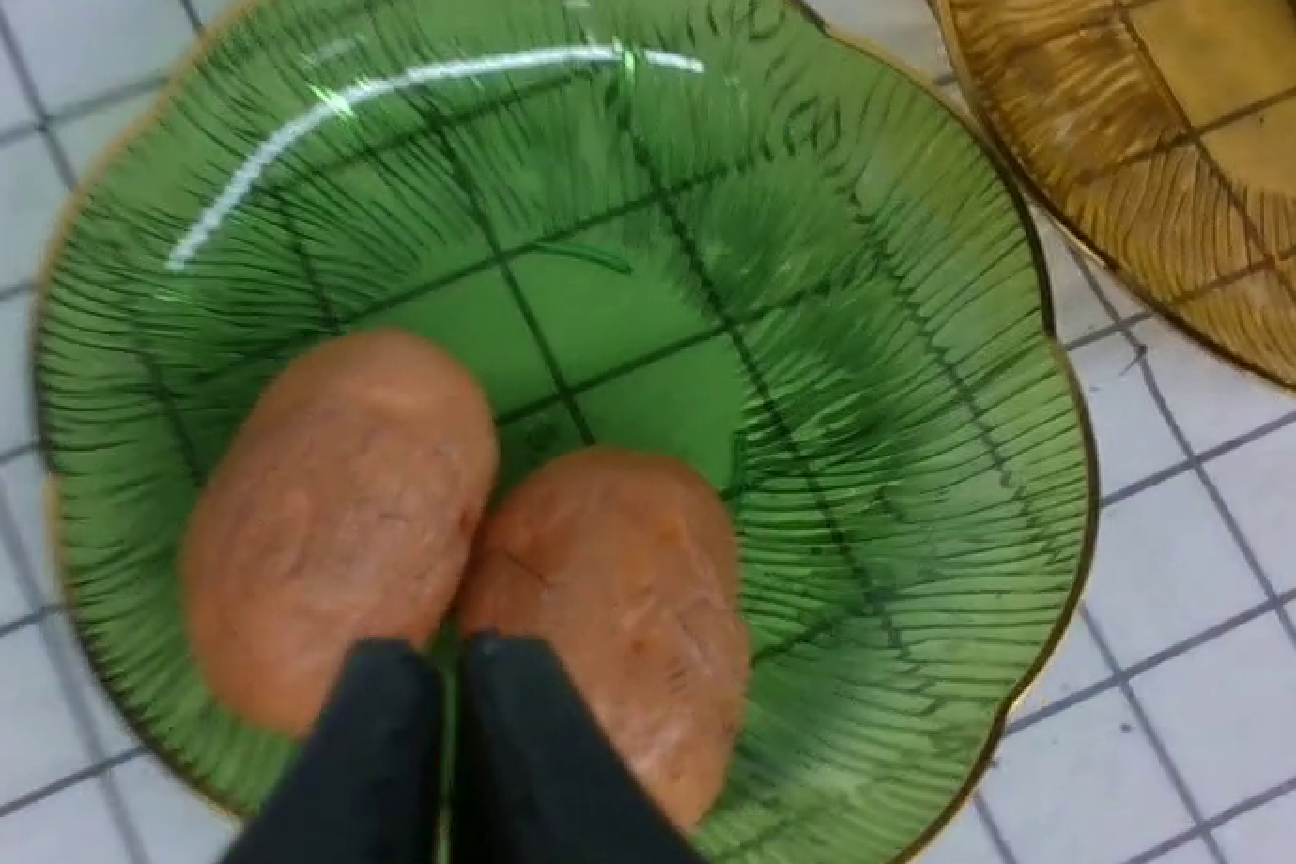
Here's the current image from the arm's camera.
Prompt: How wide does the potato at pixel column 339, row 511 measure?
(1) 0.035m
(2) 0.059m
(3) 0.021m
(4) 0.013m
Response: 2

Prompt: Next: overall length of the potato at pixel column 339, row 511.
(1) 0.133m
(2) 0.090m
Response: 2

Prompt: The green plate — depth?
(1) 1.414m
(2) 0.448m
(3) 0.796m
Response: 2

